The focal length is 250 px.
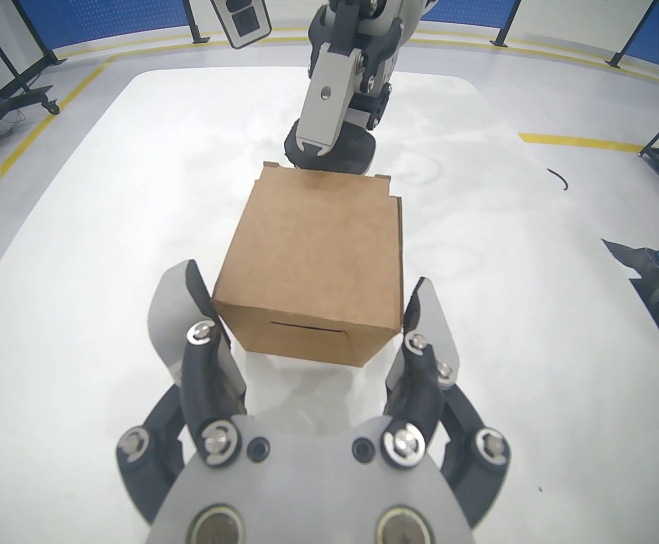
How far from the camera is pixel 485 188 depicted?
26.8 centimetres

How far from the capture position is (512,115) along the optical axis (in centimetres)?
151.5

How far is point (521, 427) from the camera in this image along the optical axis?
0.487 feet

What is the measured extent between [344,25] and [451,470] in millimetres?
180

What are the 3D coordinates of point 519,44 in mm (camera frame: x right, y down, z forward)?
(2161, -2442, 2298)

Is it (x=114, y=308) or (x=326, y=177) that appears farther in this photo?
(x=114, y=308)

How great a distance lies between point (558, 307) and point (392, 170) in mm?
204

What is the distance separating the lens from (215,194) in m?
0.248

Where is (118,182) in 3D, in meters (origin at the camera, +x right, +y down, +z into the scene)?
(-0.211, -0.101, 0.254)

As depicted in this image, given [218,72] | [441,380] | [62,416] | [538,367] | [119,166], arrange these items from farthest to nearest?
[218,72] → [119,166] → [538,367] → [62,416] → [441,380]

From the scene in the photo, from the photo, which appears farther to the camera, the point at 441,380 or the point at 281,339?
the point at 281,339

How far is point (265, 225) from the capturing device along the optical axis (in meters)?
0.121

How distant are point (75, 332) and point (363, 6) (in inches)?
10.55

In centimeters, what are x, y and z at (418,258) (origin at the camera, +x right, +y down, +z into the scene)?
(9.1, -1.6, 21.5)

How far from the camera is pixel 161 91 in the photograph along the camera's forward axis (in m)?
0.360

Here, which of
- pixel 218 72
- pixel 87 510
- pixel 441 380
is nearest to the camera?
pixel 441 380

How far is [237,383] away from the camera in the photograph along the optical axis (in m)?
0.088

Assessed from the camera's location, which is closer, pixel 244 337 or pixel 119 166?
pixel 244 337

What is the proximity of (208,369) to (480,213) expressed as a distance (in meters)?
0.281

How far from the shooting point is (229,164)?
27.4 centimetres

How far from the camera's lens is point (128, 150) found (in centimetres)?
28.3

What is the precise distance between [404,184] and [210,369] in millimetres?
265

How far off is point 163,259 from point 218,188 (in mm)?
94
